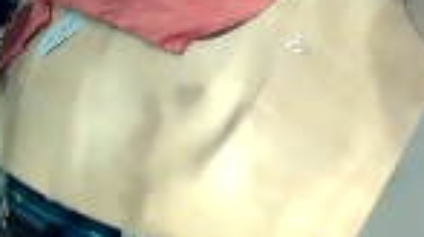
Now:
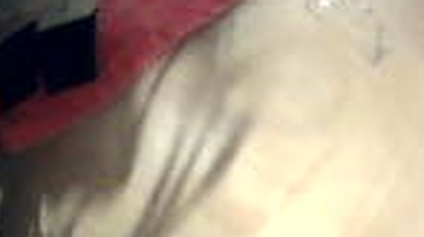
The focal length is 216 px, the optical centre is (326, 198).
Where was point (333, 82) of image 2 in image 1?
[289, 66]
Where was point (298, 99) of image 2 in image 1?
[277, 74]
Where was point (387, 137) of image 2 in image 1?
[321, 84]
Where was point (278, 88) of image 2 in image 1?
[269, 72]
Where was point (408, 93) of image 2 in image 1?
[327, 64]
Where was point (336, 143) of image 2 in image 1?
[295, 88]
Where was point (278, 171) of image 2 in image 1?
[274, 101]
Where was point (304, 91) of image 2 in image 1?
[278, 71]
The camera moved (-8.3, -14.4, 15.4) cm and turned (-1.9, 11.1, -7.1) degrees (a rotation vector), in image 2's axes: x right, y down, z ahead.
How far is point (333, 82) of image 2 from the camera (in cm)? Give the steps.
Match in image 1: (289, 66)
Lens distortion: too large to triangulate
Estimated depth ≈ 10.1 cm
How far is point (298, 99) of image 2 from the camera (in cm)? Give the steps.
Match in image 1: (277, 74)
Lens distortion: too large to triangulate
Estimated depth ≈ 9.7 cm
